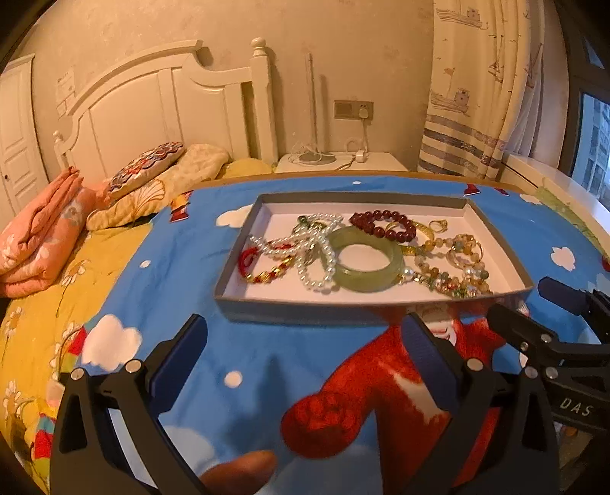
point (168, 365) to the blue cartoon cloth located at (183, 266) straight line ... 18.8 cm.
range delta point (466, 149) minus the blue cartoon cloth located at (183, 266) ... 39.0 cm.
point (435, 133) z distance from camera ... 66.3 cm.
